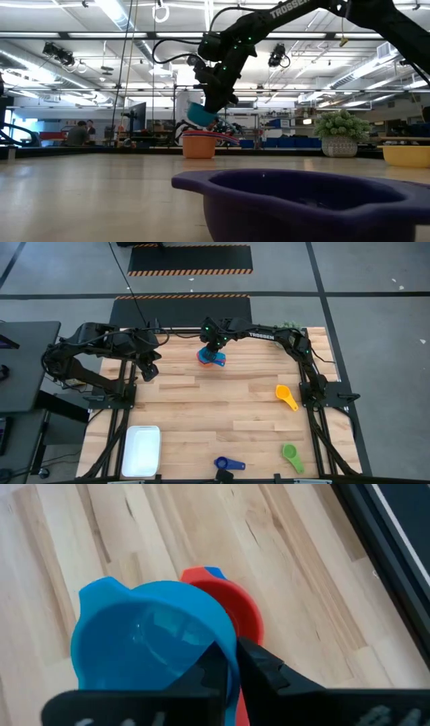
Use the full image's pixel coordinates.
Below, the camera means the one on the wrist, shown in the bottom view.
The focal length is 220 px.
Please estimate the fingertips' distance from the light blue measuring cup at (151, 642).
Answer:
4.6 cm
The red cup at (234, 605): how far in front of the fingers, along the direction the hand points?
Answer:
5.7 cm
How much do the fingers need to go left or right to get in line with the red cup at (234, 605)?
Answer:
0.6 cm right
